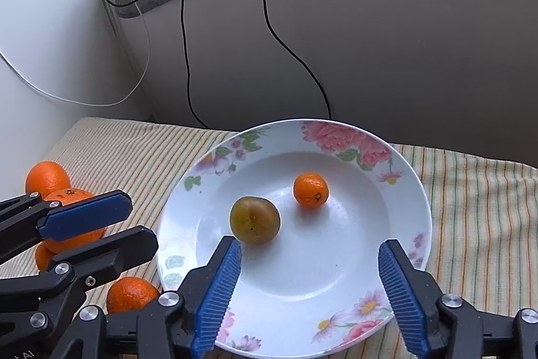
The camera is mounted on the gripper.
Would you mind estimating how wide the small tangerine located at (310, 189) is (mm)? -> 24
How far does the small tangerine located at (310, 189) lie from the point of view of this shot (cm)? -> 19.4
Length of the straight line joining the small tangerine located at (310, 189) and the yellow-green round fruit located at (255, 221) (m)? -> 0.044
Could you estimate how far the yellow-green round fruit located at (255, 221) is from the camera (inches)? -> 6.8
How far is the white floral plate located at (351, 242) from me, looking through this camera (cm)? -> 18.2
